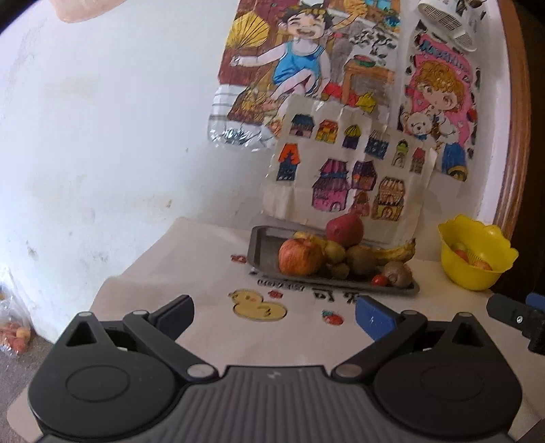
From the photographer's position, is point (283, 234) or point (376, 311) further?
point (283, 234)

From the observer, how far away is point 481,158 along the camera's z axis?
1.656 ft

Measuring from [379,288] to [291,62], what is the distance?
46.6 cm

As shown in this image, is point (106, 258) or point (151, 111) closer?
point (151, 111)

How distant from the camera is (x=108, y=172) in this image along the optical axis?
19.00 inches

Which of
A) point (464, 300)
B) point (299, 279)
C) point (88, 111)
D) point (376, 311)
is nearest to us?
point (376, 311)

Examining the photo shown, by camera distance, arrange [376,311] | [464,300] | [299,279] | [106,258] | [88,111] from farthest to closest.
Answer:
1. [106,258]
2. [88,111]
3. [464,300]
4. [299,279]
5. [376,311]

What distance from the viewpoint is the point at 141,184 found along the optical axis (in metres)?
0.499

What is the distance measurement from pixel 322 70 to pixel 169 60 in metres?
0.330

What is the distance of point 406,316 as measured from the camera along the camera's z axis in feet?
0.298

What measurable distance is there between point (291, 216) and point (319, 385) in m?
0.478

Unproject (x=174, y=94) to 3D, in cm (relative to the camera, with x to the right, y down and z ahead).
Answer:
(-21.2, -30.0, 44.0)

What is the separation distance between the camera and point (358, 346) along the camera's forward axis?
9.96 inches

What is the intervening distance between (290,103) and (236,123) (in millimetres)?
117

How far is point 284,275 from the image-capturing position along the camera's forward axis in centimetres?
35.8

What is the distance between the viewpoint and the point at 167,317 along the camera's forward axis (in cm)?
10.2

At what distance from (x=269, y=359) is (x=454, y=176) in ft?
2.045

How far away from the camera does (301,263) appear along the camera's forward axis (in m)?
0.356

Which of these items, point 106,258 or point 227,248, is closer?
point 227,248

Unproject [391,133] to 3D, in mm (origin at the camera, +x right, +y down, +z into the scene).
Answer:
(258, -229, 483)

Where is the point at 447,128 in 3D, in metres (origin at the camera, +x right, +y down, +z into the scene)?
(0.432, -0.270, 0.481)

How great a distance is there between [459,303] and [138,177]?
72.5cm

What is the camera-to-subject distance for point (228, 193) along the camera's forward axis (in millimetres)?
519
